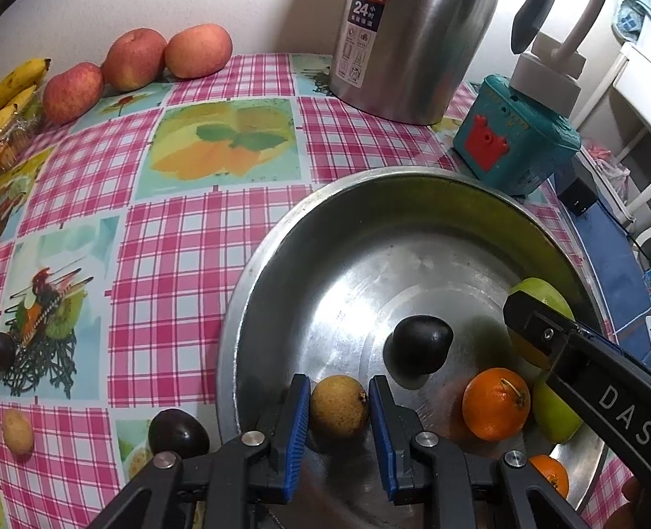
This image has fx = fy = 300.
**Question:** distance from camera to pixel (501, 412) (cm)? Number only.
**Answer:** 10.3

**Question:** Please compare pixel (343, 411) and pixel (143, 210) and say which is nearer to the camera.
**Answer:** pixel (343, 411)

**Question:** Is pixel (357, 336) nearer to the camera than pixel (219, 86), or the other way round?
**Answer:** pixel (357, 336)

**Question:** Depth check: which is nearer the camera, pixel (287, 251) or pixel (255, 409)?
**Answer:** pixel (255, 409)

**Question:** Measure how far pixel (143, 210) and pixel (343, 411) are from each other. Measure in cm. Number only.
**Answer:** 16.6

